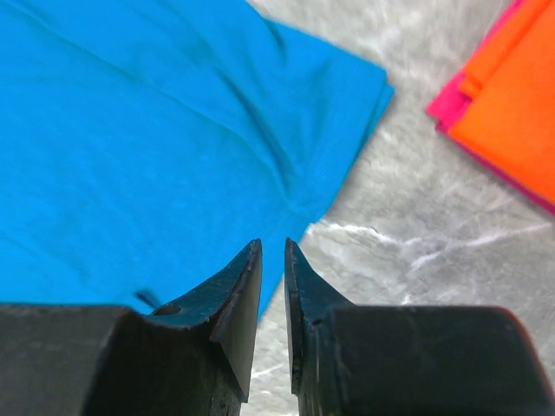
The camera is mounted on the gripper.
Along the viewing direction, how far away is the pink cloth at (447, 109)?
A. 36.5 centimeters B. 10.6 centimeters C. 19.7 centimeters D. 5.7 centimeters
C
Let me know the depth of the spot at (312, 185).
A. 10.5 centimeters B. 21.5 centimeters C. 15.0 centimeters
B
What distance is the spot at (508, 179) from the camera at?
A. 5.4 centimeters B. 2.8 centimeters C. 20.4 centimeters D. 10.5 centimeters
C
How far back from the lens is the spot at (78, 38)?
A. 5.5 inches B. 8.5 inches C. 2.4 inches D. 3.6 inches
B
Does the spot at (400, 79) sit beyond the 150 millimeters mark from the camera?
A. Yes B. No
A
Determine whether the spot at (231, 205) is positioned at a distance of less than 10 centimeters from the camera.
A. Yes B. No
B
